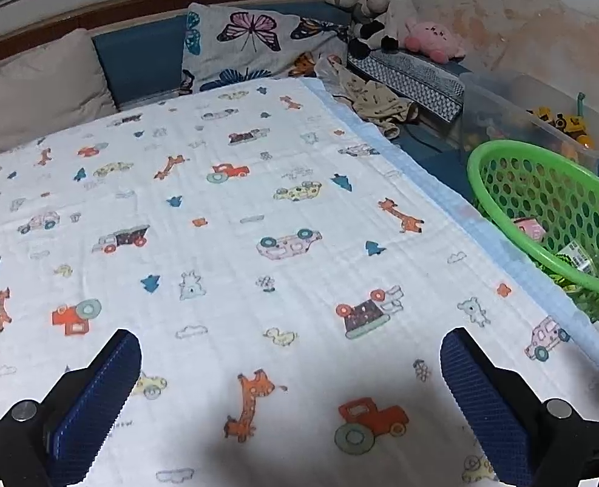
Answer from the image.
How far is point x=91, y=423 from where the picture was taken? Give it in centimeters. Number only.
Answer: 7.2
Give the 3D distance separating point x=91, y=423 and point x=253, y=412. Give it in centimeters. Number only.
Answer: 14.6
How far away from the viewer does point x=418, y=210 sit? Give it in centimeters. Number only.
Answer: 34.3
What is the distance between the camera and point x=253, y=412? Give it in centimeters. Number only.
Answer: 20.5
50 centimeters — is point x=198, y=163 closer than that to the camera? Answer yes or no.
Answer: Yes
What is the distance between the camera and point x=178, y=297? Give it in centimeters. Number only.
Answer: 26.8
